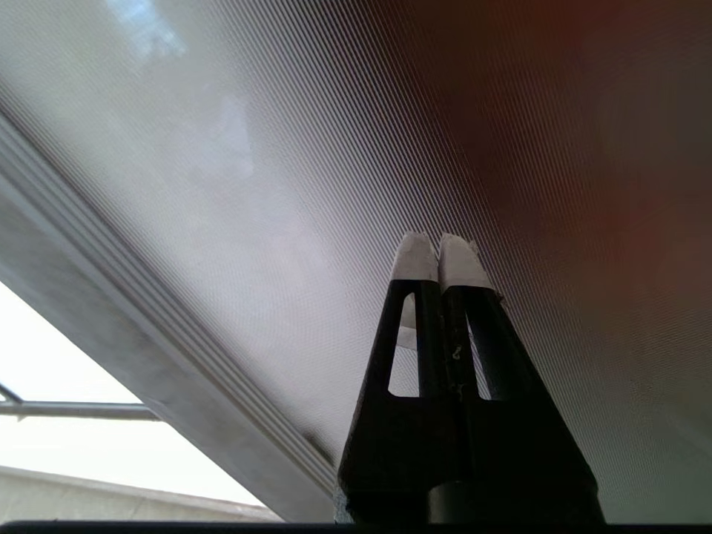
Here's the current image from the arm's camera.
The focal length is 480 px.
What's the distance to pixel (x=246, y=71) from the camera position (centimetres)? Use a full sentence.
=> Looking through the camera, pixel (x=246, y=71) is about 60.5cm away.
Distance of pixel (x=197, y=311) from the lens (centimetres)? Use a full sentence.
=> Pixel (x=197, y=311) sits 101.2cm from the camera.
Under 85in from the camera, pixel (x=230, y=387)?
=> Yes
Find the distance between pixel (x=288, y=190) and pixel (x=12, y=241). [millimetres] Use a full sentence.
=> The Euclidean distance from pixel (x=288, y=190) to pixel (x=12, y=241) measures 714mm.
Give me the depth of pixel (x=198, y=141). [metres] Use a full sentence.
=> Pixel (x=198, y=141) appears at a camera distance of 0.710m.
